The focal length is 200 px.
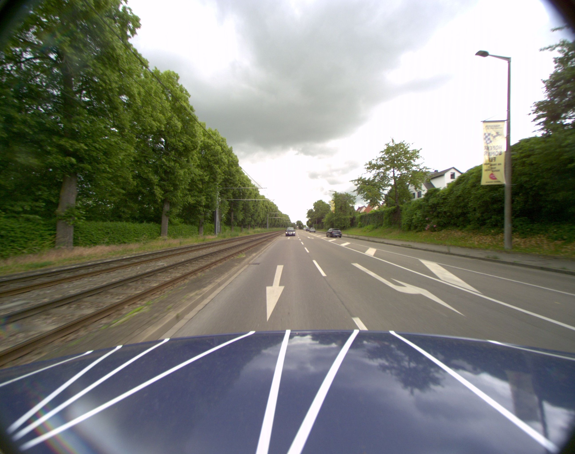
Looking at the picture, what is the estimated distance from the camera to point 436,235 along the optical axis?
18562 mm

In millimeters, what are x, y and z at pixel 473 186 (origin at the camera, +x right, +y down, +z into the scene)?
(12835, -2955, 14011)

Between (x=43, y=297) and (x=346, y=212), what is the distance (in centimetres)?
4798

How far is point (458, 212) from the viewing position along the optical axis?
634 inches

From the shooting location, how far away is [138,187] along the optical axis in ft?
53.4

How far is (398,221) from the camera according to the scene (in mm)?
29645

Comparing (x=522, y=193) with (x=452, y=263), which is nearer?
(x=452, y=263)

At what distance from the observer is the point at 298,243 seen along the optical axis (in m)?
20.1

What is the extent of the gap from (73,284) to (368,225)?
41.5 meters

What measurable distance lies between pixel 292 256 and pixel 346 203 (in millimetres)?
40207

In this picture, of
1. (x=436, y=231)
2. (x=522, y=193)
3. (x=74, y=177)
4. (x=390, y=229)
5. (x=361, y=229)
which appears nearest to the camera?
(x=74, y=177)

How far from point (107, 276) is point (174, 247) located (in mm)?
9391

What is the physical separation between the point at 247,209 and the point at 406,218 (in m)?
35.1

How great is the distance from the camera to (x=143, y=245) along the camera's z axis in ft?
52.0

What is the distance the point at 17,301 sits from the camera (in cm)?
520

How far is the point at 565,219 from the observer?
1109 centimetres

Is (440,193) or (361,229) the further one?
(361,229)

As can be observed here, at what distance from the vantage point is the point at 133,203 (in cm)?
1689

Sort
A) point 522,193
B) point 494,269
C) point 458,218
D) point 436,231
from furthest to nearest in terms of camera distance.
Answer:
1. point 436,231
2. point 458,218
3. point 522,193
4. point 494,269

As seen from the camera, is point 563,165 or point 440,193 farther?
point 440,193

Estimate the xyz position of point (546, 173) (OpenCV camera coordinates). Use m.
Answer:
(13.15, -2.84, 10.31)

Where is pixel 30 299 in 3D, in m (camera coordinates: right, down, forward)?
(-6.78, 1.84, 5.31)

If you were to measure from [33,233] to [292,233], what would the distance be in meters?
30.7
